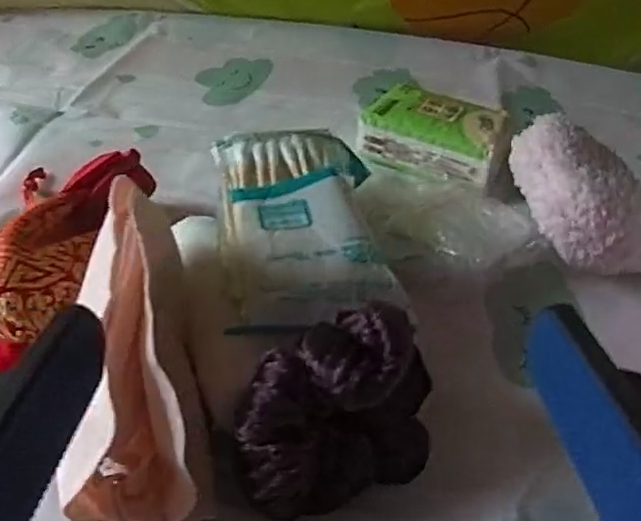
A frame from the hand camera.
**How far away from the viewer does the surface at (442, 49) sit?
1) 15.1 inches
2) 25.4 inches
3) 72.0 inches
4) 42.8 inches**
1)

**How far away from the viewer does the surface at (253, 520) sit?
1) 12.6 inches
2) 6.4 inches
3) 3.2 inches**
2)

**How far away from the viewer does the surface at (427, 189) sit?
1) 9.8 inches
2) 6.8 inches
3) 14.2 inches
4) 4.7 inches**
1)

**How far away from the viewer does the surface at (235, 205) sit?
1) 11.8 inches
2) 17.0 inches
3) 8.2 inches**
3)

**How far away from the viewer does the surface at (460, 186) sit?
1) 6.9 inches
2) 4.9 inches
3) 9.7 inches**
3)

